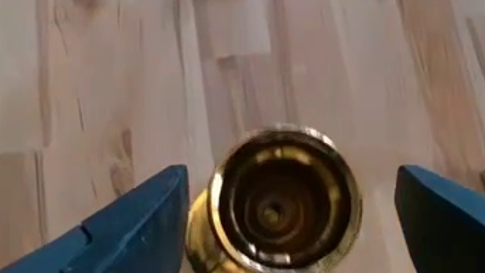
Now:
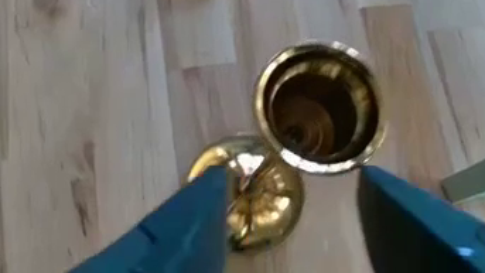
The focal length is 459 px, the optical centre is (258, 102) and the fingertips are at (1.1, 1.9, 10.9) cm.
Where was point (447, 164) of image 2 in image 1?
out of view
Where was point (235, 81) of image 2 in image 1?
[269, 70]
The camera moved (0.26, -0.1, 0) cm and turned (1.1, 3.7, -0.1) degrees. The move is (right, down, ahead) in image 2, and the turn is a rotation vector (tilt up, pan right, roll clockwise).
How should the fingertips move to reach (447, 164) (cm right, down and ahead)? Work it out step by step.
Match in image 1: out of view, so can't triangulate
Depth by eye: about 28.2 cm
Right of the camera = (x - centre x) * depth / focal length = (447 - 258) * 28.2 / 459 = 11.6 cm
Down from the camera = (y - centre y) * depth / focal length = (164 - 102) * 28.2 / 459 = 3.8 cm
From the fingertips = (right, down, depth) - fingertips = (11.6, 3.8, 28.2) - (1.1, 1.9, 10.9) = (10.5, 1.9, 17.3) cm
Is that point where the fingertips would close? no
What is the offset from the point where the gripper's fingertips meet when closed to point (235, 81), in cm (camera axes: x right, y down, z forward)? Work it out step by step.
Match in image 1: (269, 70)
Lens distortion: small
Corrected for the turn = (269, 70) rotated by (-1.1, -3.7, 0.1) degrees = (239, 79)
Parallax in x = 239 - 235 = 4 px, too small to triangulate
Depth by eye: about 27.9 cm
Right of the camera = (x - centre x) * depth / focal length = (235 - 258) * 27.9 / 459 = -1.4 cm
Down from the camera = (y - centre y) * depth / focal length = (81 - 102) * 27.9 / 459 = -1.3 cm
From the fingertips = (right, down, depth) - fingertips = (-1.4, -1.3, 27.9) - (1.1, 1.9, 10.9) = (-2.5, -3.2, 17.0) cm
Is that point where the fingertips would close? no
